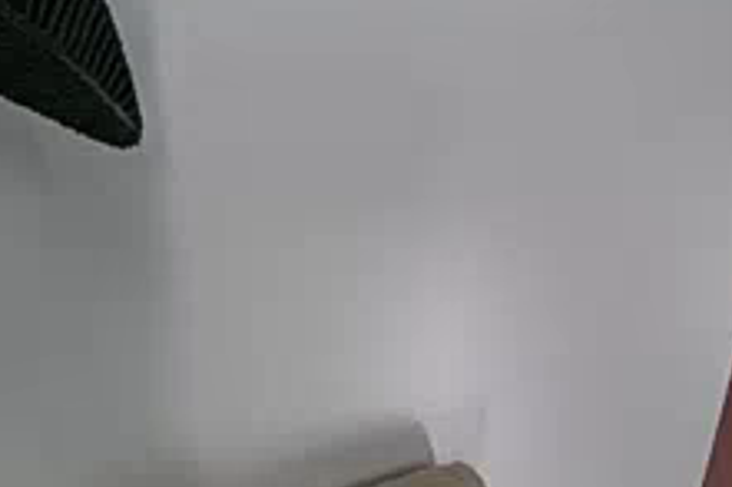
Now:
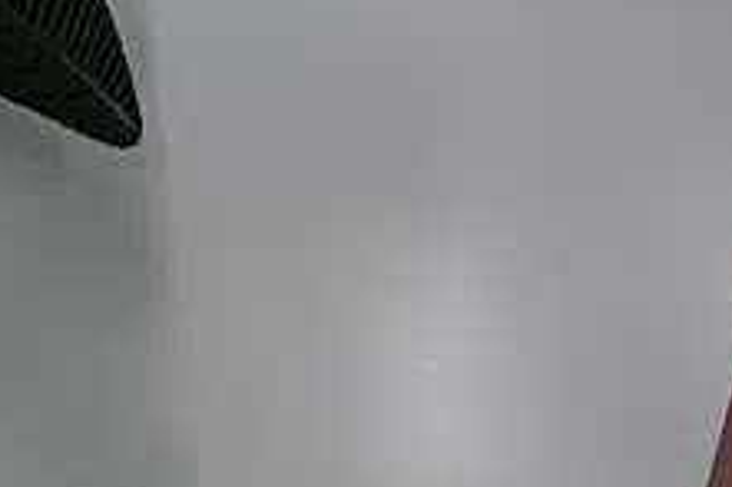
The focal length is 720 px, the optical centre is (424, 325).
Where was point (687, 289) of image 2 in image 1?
[675, 292]
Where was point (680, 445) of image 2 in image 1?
[670, 445]
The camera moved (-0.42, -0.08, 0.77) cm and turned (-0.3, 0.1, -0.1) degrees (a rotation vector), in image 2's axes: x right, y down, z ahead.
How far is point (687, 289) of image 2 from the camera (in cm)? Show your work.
Same point in image 1: (675, 292)
Lens distortion: small
Corrected for the turn = (675, 292) rotated by (0.3, -0.1, 0.1) degrees = (674, 289)
Shift in x = 674 - 687 = -13 px
Pixels from centre = 674 - 424 = 250 px
Depth = (focal length · move right - pixels from centre · move ahead) / shift = (720 · (-0.42) - 250 · 0.77) / (-13) = (-302.4 - 192.5) / (-13) = -494.9 / (-13) = 38.1 cm
